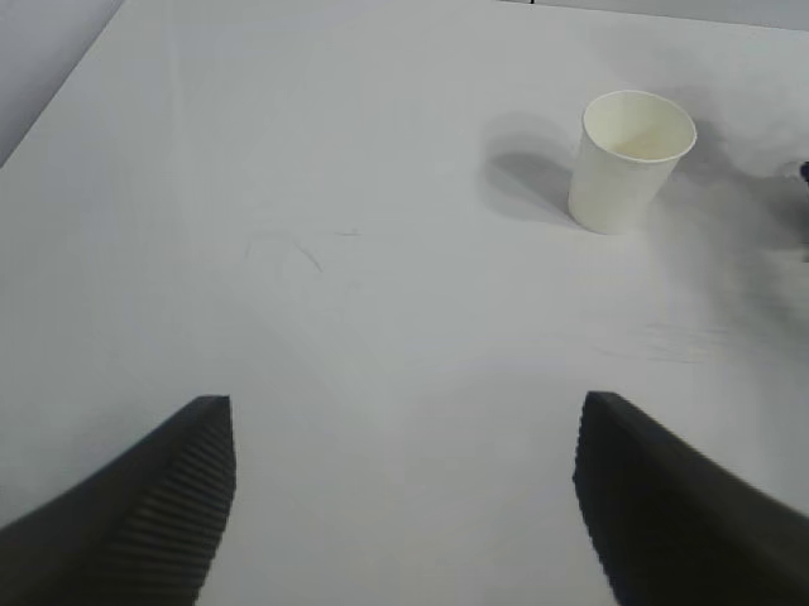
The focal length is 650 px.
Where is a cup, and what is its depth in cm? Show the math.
Position in the image: (638, 133)
Edge pixels: (574, 216), (661, 97)
Size in the image = √((661 - 574)² + (216 - 97)²) = 147 px
Real size ≈ 9.8 cm
Depth = focal length · real size / size in the image = 650 · 9.8 / 147 = 43.3 cm
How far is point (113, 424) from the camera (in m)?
0.381
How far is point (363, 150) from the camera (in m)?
0.522
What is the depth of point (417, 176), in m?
0.508
